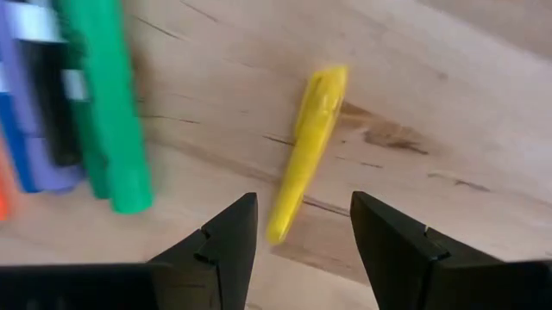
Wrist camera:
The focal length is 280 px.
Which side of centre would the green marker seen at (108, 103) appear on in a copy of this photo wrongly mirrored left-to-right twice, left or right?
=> left
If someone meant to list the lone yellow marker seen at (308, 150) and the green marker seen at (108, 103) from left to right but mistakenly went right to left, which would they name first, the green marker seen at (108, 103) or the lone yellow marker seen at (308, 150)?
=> the lone yellow marker
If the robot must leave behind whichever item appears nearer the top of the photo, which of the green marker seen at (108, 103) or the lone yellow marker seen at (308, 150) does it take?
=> the lone yellow marker
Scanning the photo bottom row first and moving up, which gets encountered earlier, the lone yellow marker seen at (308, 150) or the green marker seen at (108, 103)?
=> the lone yellow marker
